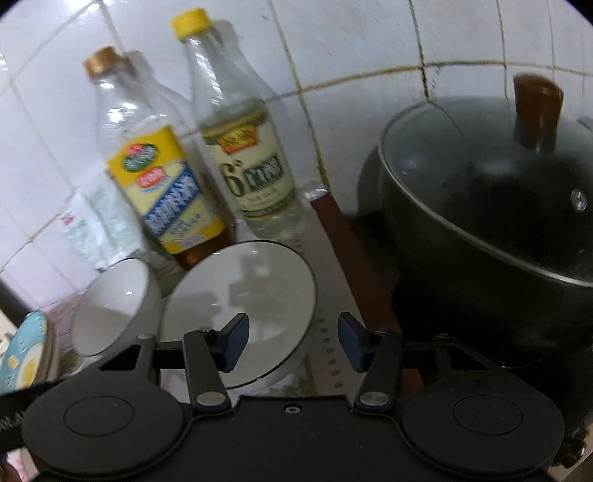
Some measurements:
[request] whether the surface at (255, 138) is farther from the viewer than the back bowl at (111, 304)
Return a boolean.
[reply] False
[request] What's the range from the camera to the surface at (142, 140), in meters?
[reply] About 0.202 m.
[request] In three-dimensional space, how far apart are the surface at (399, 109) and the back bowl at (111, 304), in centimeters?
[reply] Roughly 40.7 cm.
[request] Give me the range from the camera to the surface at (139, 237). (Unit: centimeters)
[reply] About 29.8 cm from the camera.
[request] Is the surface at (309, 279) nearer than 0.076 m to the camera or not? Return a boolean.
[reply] False
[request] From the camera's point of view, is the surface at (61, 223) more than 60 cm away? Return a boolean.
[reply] False
